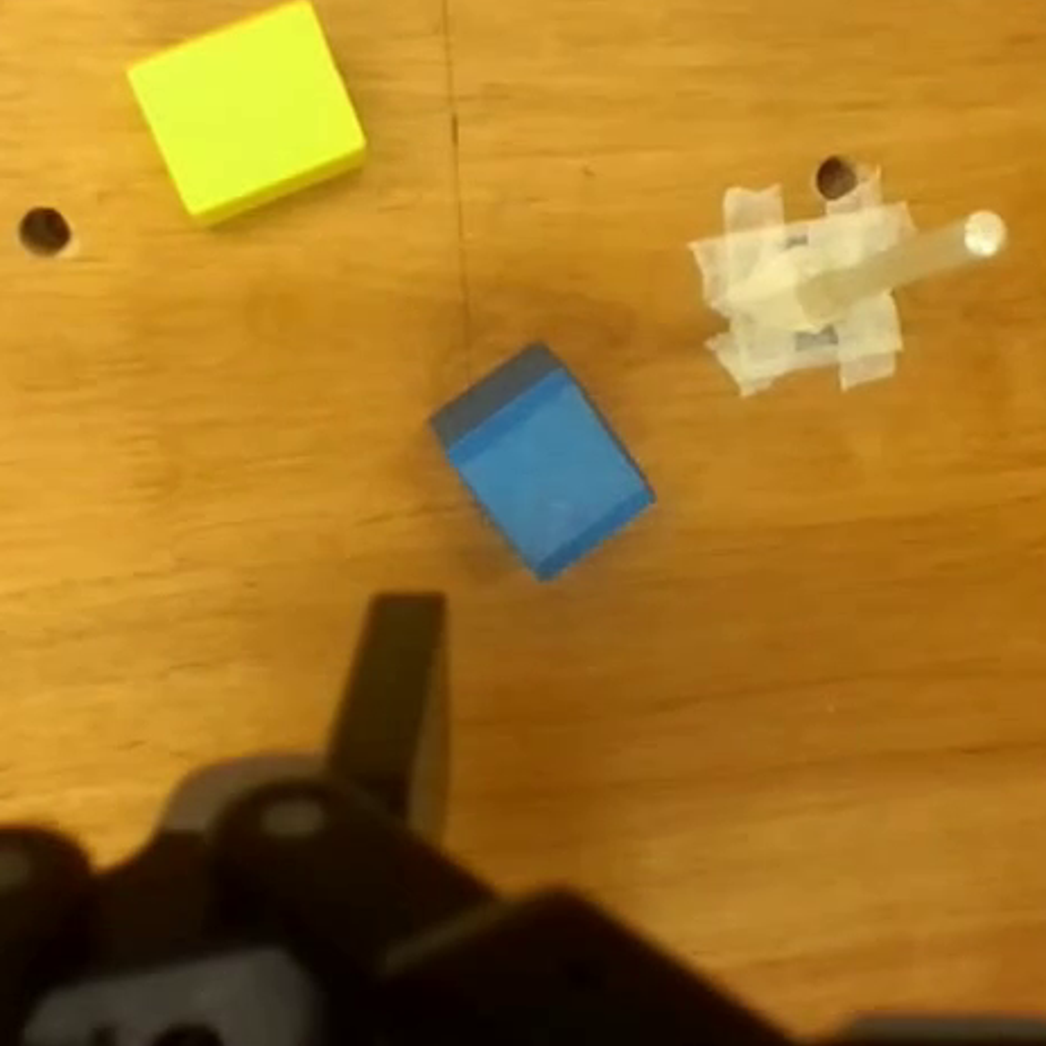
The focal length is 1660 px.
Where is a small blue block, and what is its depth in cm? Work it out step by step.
Pixel: (541, 464)
Edge pixels: (479, 505), (600, 418)
Span in pixels = sqrt((600 - 479)**2 + (505 - 418)**2) = 149 px
True span ~ 2.9 cm
Depth = focal length * true span / span in pixels = 1660 * 2.9 / 149 = 32.3 cm
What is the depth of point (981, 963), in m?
0.400
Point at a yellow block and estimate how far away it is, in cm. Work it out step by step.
Pixel: (240, 91)
Edge pixels: (160, 149), (339, 79)
Span in pixels = sqrt((339 - 160)**2 + (149 - 79)**2) = 192 px
True span ~ 3.4 cm
Depth = focal length * true span / span in pixels = 1660 * 3.4 / 192 = 29.4 cm
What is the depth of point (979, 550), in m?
0.374
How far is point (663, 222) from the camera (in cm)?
34.1
